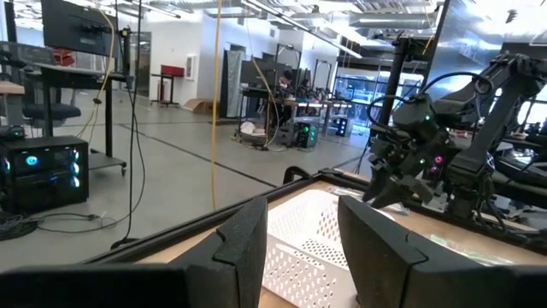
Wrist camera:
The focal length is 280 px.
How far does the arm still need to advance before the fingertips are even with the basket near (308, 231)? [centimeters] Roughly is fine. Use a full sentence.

Moving straight along its axis, the tool tip reaches the level of the basket near (308, 231) after 32 cm.

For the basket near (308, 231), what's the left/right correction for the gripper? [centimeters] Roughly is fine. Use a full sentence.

Compared with the fingertips, the basket near (308, 231) sits off to the side by 5 cm right.

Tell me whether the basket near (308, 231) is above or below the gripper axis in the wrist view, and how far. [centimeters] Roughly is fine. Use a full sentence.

The end-effector-frame vertical offset from the gripper line to the basket near (308, 231) comes out to 23 cm down.

